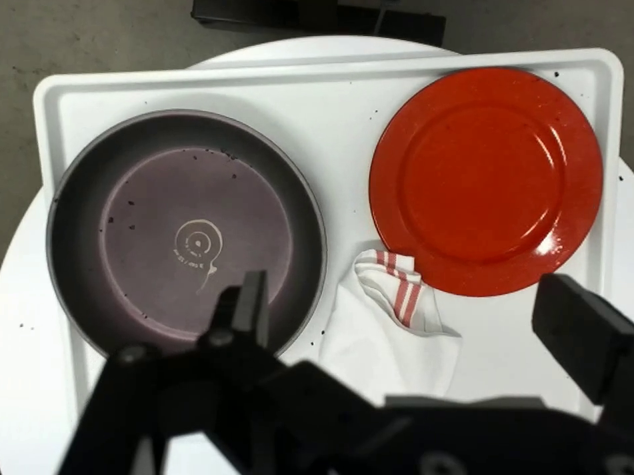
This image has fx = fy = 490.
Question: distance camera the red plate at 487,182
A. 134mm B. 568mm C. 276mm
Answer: B

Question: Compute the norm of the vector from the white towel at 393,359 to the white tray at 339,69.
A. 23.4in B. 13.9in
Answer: B

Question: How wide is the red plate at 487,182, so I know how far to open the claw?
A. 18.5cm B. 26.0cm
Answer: B

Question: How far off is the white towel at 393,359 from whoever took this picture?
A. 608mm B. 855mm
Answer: A

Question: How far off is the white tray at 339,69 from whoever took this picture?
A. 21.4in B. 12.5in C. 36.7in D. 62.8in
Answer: A

